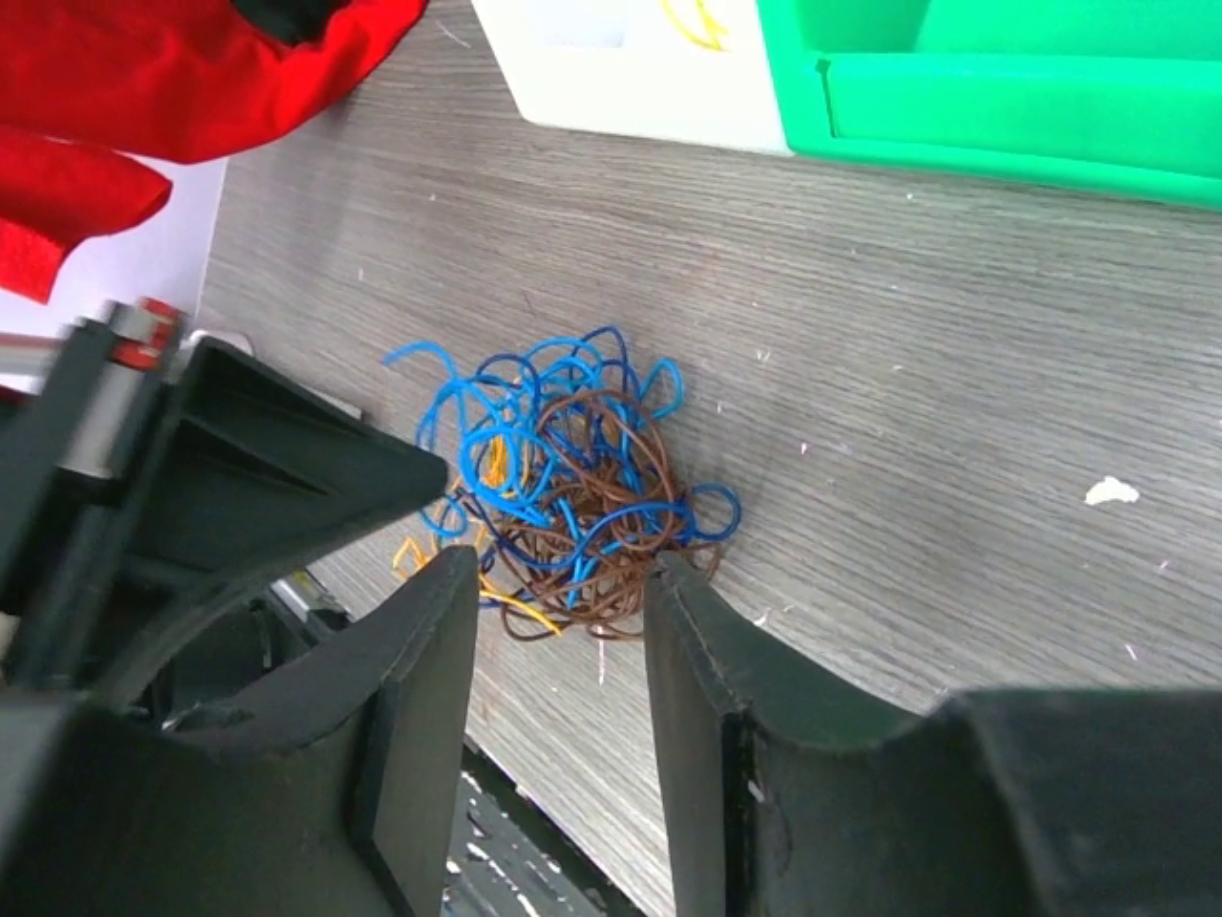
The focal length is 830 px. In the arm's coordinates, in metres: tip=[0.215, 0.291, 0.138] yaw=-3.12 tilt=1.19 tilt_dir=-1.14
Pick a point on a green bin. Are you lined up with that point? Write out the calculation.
Green bin: pixel (1169, 100)
Spot straight below the gripper: (873, 574)
Error right in the image ~ 0.087 m
Error up in the image ~ 0.087 m
Image right, in the arm's axes = (cos(yaw), sin(yaw)) = (cos(-3.12), sin(-3.12)) = (-1.000, -0.022)
Image up, in the arm's axes = (-sin(yaw), cos(yaw)) = (0.022, -1.000)
Move = error right * image right + error up * image up = 0.087 * (-1.000, -0.022) + 0.087 * (0.022, -1.000) = (-0.085, -0.089) m
Goal = tip + move = (0.215, 0.291) + (-0.085, -0.089) = (0.130, 0.202) m
Length of the move = sqrt((-0.085)**2 + (-0.089)**2) = 0.123 m
Lined up (within 0.02 m)? 0.123 >= 0.02, so no
